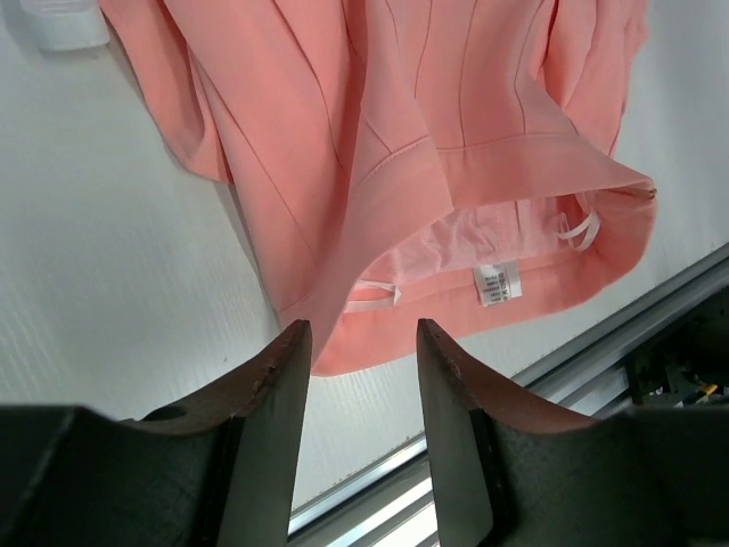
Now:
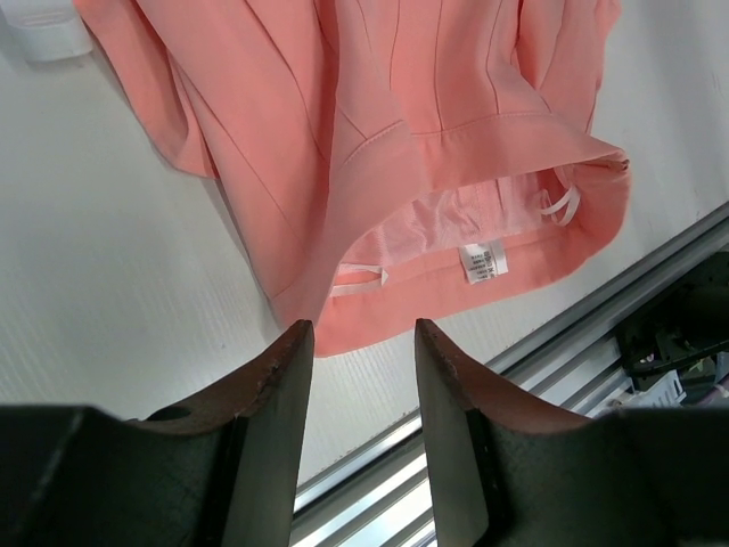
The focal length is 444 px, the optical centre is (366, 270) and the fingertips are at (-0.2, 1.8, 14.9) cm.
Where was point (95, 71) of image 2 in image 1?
[110, 63]
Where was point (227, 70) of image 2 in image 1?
[249, 71]
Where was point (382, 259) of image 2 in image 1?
[396, 277]
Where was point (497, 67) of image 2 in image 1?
[525, 85]
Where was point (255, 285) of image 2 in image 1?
[263, 297]
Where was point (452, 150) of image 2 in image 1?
[474, 168]
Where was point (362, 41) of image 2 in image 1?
[392, 50]
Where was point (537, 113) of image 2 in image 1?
[564, 135]
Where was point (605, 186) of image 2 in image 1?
[628, 214]
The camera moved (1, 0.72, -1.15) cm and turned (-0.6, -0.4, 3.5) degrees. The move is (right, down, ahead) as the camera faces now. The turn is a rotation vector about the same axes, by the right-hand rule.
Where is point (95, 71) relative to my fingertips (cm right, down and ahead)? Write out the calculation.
Match in image 1: (110, 63)
Lens distortion: small
Without the rotation = (110, 63) rotated by (0.6, 0.4, -3.5) degrees = (101, 74)
Shift in x = 101 - 95 = 6 px, too small to triangulate
Estimated depth ≈ 22.6 cm
Right of the camera = (x - centre x) · depth / focal length = (95 - 366) · 22.6 / 444 = -13.8 cm
Down from the camera = (y - centre y) · depth / focal length = (71 - 270) · 22.6 / 444 = -10.1 cm
From the fingertips = (right, down, depth) - fingertips = (-13.8, -10.1, 22.6) - (-0.2, 1.8, 14.9) = (-13.6, -11.9, 7.7) cm
Between the fingers? no
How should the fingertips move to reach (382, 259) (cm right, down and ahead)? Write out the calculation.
Match in image 1: (396, 277)
Lens distortion: small
Without the rotation = (396, 277) rotated by (0.6, 0.4, -3.5) degrees = (399, 270)
Shift in x = 399 - 382 = 17 px
Pixels from centre = 399 - 366 = 33 px
Depth = (focal length · move right - pixels from centre · move ahead) / shift = (444 · 1 - 33 · (-1.15)) / 17 = (444 - (-37.95)) / 17 = 481.95 / 17 = 28.3 cm
Right of the camera = (x - centre x) · depth / focal length = (382 - 366) · 28.3 / 444 = 1.0 cm
Down from the camera = (y - centre y) · depth / focal length = (259 - 270) · 28.3 / 444 = -0.7 cm
From the fingertips = (right, down, depth) - fingertips = (1.0, -0.7, 28.3) - (-0.2, 1.8, 14.9) = (1.2, -2.5, 13.4) cm
Between the fingers? no
